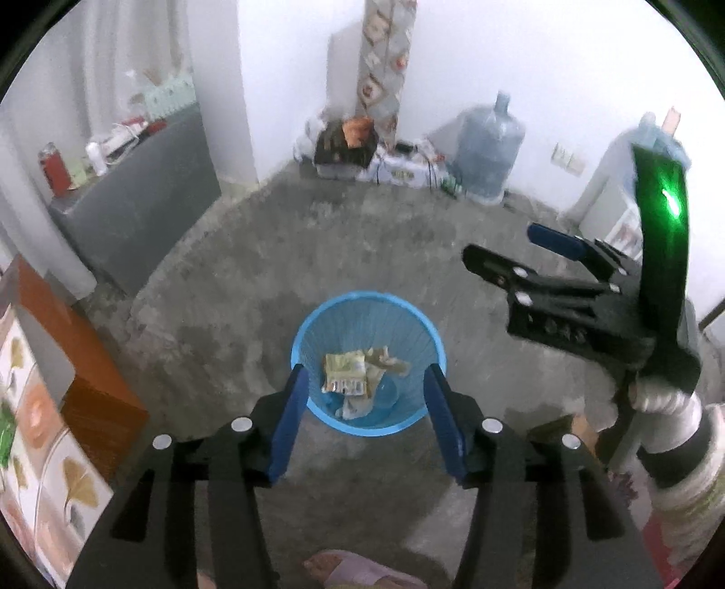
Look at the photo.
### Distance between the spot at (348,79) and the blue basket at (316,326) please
Around 121.8 cm.

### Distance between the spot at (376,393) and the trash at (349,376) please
Around 7.9 cm.

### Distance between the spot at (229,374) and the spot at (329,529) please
Around 42.5 cm.

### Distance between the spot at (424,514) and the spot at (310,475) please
Around 26.3 cm.

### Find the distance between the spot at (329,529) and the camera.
Around 44.3 cm.

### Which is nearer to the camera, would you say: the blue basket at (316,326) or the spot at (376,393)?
The blue basket at (316,326).

